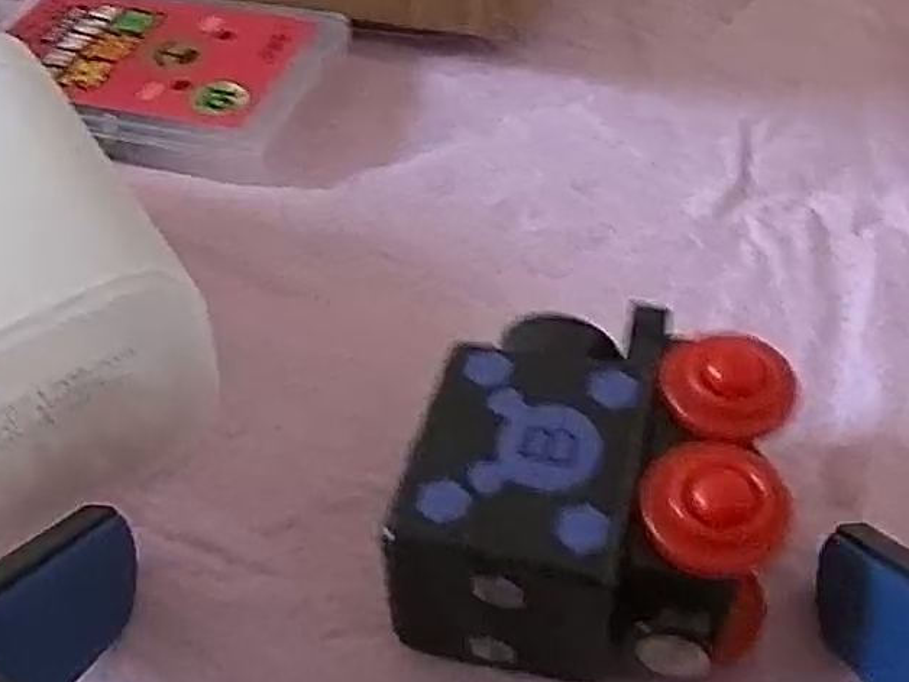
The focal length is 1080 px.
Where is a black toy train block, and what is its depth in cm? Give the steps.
Position in the image: (591, 507)
Endpoints: (409, 457), (790, 525)
Size in pixels = √((790 − 409)² + (525 − 457)²) = 387 px
Real size ≈ 4.8 cm
Depth = focal length × real size ÷ size in pixels = 1080 × 4.8 ÷ 387 = 13.4 cm
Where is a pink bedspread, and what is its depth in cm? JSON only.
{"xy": [801, 109], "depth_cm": 23.9}
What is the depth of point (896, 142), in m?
0.231
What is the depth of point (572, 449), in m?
0.137
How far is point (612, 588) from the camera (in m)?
0.124
